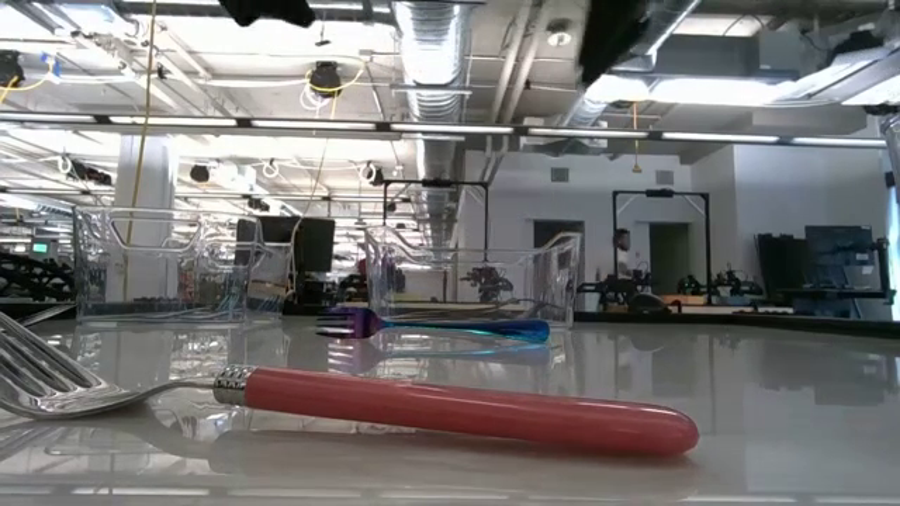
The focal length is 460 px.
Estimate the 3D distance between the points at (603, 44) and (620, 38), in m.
0.07
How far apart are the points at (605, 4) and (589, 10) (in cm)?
1.3
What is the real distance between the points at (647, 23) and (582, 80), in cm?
8.9
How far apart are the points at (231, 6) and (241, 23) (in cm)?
1.4
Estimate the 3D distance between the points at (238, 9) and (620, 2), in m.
0.30
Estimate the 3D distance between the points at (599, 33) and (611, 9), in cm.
1.9
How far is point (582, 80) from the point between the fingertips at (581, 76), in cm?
2.4
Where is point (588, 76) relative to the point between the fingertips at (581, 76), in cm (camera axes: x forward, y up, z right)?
2.0, 0.8, 1.3
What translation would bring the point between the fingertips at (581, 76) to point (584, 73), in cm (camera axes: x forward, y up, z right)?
2.1, 1.1, 0.9
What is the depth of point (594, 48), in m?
0.39
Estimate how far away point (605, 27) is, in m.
0.38
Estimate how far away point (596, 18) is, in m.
0.38
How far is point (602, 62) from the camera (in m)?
0.44
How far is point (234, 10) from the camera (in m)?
0.36
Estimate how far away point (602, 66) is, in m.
0.44
